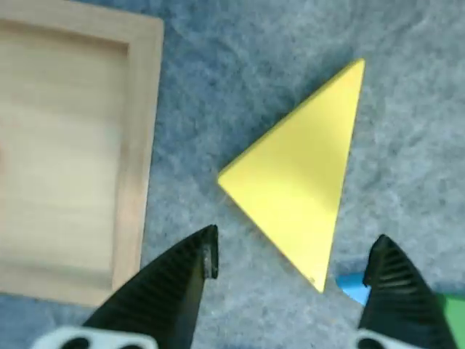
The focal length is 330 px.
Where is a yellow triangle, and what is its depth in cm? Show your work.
Position in the image: (299, 185)
Opposite edges: (238, 156), (345, 176)
Span in pixels = √((345 − 238)² + (176 − 156)²) = 109 px
True span ≈ 4.2 cm
Depth = focal length × true span ÷ span in pixels = 330 × 4.2 ÷ 109 = 12.7 cm
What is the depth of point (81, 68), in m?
0.121
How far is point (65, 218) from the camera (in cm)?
14.0
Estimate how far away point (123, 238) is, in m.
0.138
